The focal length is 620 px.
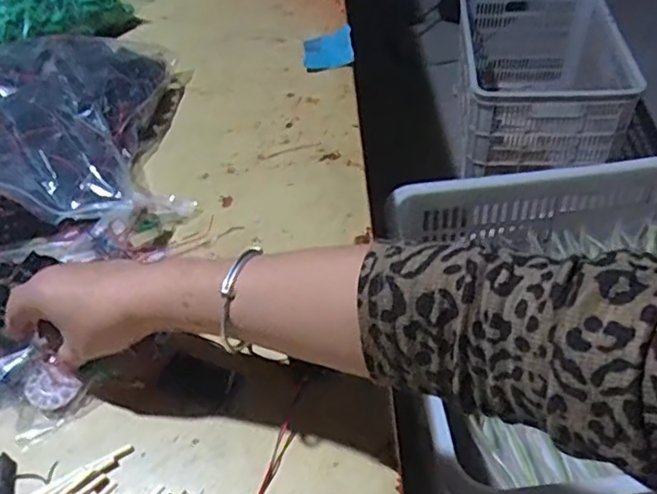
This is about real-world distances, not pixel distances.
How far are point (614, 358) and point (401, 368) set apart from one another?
120 millimetres

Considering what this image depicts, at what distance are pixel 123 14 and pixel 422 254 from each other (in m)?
0.802

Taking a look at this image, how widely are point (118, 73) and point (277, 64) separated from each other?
0.218 m

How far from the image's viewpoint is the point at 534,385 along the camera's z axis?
0.287 m

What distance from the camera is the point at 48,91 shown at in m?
0.676

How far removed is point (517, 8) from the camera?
2.012 metres

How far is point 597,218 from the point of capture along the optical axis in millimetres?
867

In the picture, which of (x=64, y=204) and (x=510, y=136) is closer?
(x=64, y=204)

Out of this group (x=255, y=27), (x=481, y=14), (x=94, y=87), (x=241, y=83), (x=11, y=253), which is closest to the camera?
(x=11, y=253)

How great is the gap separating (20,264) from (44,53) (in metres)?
0.291

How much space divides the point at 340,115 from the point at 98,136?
28.1cm

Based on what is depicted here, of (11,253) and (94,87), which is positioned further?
(94,87)

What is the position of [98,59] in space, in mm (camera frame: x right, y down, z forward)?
(-272, -221, 738)

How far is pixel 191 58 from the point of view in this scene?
0.904 metres

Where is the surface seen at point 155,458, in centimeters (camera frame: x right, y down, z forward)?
(-12.7, 15.6, 46.0)

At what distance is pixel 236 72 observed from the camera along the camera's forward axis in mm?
846

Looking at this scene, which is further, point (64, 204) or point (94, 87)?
point (94, 87)

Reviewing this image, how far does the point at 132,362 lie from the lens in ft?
1.642

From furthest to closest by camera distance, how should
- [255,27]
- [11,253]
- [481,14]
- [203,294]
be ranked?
[481,14]
[255,27]
[11,253]
[203,294]

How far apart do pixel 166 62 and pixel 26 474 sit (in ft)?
1.793

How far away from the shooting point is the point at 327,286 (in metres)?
0.356

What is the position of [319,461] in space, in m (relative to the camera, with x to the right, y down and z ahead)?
(-0.007, 0.154, 0.448)

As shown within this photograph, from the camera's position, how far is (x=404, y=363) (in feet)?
1.113
